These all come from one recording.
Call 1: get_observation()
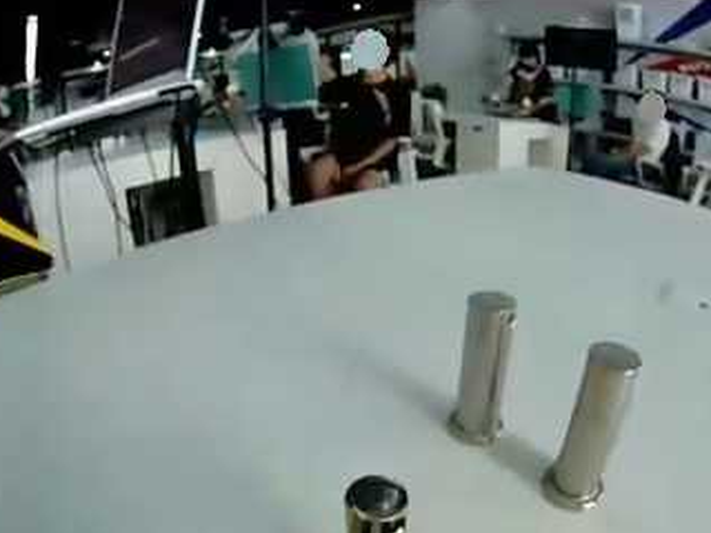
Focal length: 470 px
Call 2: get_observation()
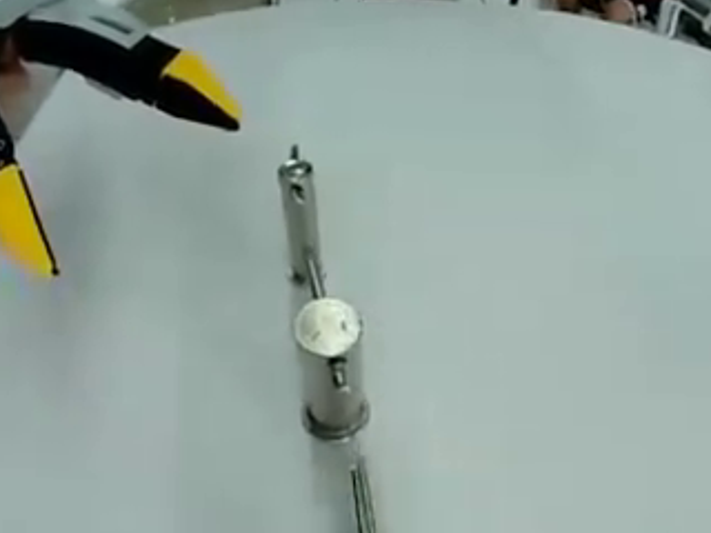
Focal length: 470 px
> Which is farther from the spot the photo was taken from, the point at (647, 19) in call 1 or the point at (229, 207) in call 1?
point at (647, 19) in call 1
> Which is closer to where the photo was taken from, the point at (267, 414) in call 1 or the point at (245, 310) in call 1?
point at (267, 414) in call 1
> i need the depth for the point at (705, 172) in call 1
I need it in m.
2.25
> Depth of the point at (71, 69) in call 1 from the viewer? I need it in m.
3.83
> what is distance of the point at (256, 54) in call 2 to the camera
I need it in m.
0.40
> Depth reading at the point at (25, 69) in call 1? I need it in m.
3.54
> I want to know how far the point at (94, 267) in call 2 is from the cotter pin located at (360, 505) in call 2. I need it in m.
0.19
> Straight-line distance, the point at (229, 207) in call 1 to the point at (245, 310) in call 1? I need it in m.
1.86
